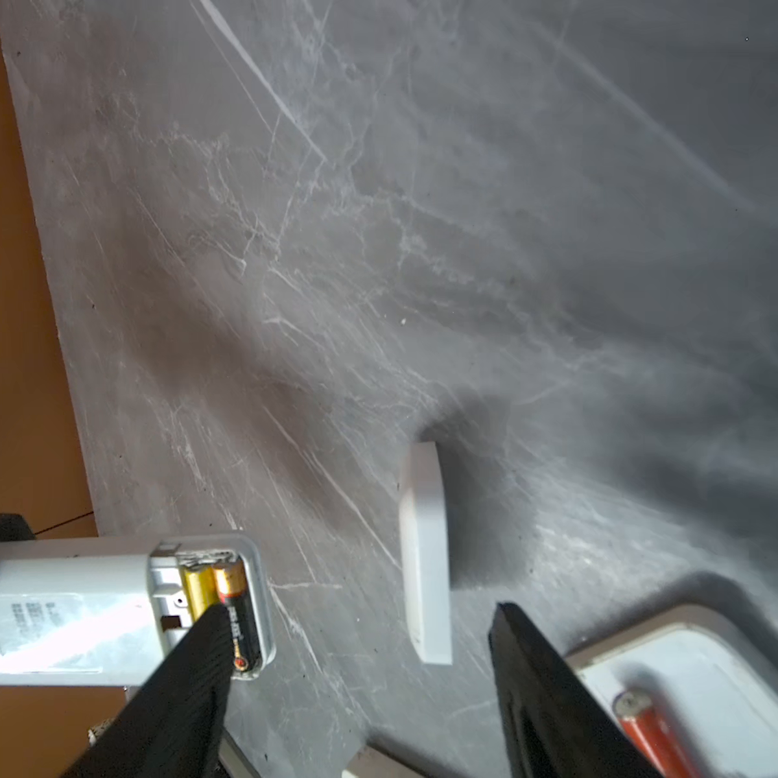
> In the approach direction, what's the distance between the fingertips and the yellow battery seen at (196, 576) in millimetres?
Still 44 millimetres.
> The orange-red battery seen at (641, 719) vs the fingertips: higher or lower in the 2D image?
In the 2D image, the orange-red battery seen at (641, 719) appears lower than the fingertips.
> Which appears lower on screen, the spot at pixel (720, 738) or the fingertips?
The spot at pixel (720, 738) is lower in the 2D image.
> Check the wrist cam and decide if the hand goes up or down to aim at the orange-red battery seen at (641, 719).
It has to go down to point at the orange-red battery seen at (641, 719).
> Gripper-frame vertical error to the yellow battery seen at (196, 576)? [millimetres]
The gripper's vertical error to the yellow battery seen at (196, 576), expressed in its own frame, is 38 millimetres down.
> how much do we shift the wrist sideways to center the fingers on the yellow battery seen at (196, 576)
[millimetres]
I'd say 55 millimetres left.
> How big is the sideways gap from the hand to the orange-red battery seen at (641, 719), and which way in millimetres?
Maybe 70 millimetres right.
